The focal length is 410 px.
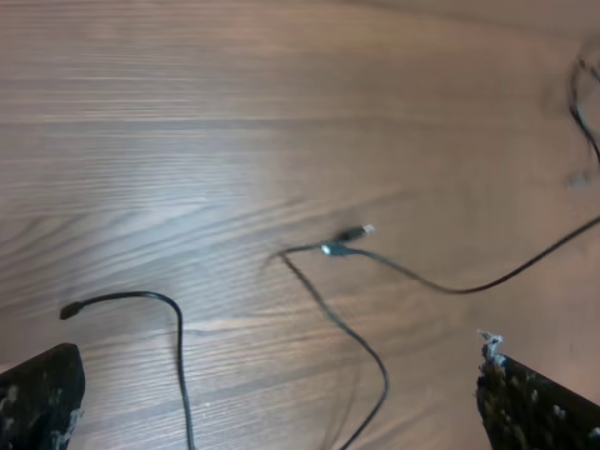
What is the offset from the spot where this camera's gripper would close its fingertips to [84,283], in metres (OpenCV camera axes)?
(-0.198, 0.021, 0.277)

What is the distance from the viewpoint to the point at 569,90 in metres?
0.718

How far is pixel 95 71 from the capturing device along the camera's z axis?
39.4 cm

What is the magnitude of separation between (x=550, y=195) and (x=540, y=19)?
29.9 cm

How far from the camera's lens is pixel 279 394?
0.443 meters

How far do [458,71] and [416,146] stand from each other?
0.149 meters

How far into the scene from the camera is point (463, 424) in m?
0.547

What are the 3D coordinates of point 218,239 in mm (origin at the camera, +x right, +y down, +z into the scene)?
(-88, 15, 430)

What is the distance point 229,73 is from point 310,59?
0.356 ft

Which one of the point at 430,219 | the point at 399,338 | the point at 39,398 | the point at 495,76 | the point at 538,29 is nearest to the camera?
the point at 39,398

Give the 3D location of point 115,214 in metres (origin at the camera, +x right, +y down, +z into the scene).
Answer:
(-0.180, -0.010, 0.390)

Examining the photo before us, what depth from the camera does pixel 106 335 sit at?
37.6 centimetres

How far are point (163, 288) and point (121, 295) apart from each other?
0.039m

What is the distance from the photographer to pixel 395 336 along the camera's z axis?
514 millimetres

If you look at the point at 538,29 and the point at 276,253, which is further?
the point at 538,29

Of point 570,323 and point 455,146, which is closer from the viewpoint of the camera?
point 455,146

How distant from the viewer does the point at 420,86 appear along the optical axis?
57.2 centimetres

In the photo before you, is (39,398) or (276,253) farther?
(276,253)

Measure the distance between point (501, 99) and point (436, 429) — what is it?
19.45 inches

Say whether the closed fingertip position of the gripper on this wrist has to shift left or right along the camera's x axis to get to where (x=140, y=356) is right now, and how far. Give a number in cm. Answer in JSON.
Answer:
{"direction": "left", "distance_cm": 15.1}

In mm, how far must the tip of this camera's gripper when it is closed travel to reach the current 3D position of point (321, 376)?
398

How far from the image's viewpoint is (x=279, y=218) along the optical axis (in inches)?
18.21

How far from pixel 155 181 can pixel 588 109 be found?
75.7cm

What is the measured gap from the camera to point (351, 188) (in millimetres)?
508

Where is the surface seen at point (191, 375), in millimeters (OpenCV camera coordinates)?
(-110, 152, 405)

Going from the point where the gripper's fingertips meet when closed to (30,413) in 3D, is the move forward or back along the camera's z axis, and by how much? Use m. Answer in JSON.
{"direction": "back", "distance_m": 0.020}

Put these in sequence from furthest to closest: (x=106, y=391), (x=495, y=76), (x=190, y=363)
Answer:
(x=495, y=76) → (x=190, y=363) → (x=106, y=391)
